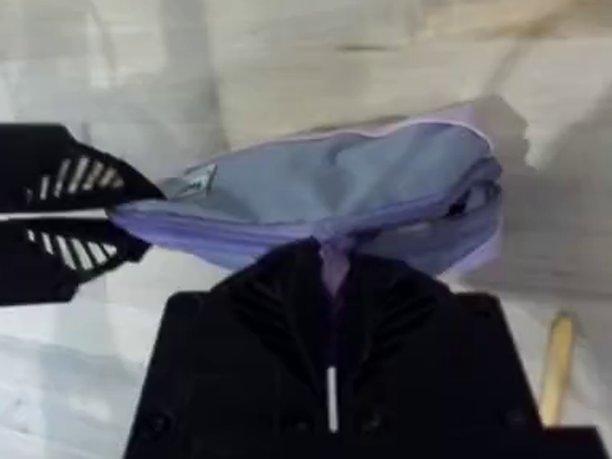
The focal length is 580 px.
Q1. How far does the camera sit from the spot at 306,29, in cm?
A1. 34.6

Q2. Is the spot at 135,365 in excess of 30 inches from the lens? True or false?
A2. false

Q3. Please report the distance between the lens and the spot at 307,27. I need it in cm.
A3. 34.6

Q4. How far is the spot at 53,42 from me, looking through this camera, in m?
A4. 0.429

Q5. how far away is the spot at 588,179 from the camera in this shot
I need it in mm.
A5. 300

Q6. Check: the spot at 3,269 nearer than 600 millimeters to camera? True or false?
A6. true

